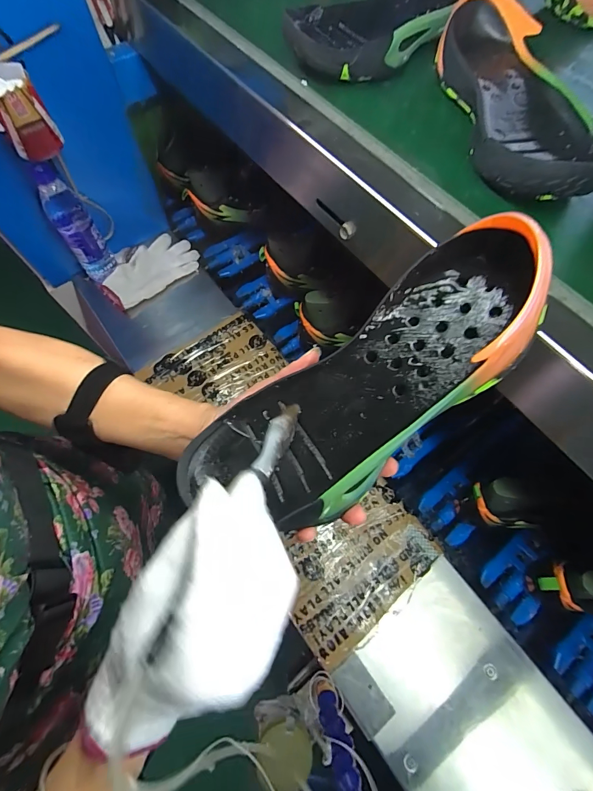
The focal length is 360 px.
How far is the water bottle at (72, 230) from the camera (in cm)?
64.3
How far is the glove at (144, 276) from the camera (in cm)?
75.7
